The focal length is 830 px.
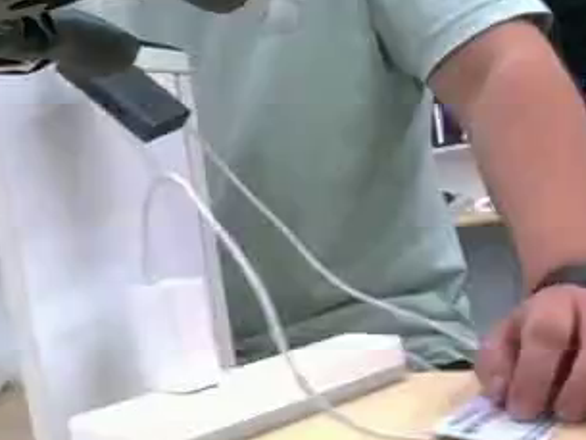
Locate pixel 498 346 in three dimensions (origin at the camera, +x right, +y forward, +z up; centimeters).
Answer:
(11.0, 44.6, -6.9)

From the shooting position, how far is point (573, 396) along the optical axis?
15.58 inches

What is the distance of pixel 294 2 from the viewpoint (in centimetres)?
72.1

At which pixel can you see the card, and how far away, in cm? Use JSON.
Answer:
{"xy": [496, 429], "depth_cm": 40.5}

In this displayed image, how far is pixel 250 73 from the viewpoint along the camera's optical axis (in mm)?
724

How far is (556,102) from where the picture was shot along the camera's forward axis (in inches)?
23.67

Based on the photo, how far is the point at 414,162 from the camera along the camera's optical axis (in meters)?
0.809

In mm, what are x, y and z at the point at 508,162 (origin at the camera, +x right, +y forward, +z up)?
(149, 592, 39)

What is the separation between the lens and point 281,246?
2.485 ft

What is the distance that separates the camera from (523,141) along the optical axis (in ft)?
1.937

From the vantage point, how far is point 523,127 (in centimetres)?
59.6
